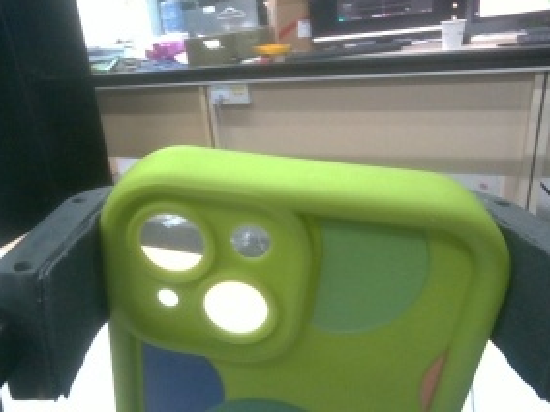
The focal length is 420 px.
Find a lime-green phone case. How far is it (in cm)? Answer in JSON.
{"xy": [308, 273], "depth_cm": 7.9}
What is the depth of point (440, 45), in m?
1.519
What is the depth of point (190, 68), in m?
1.389
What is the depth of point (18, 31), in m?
1.375
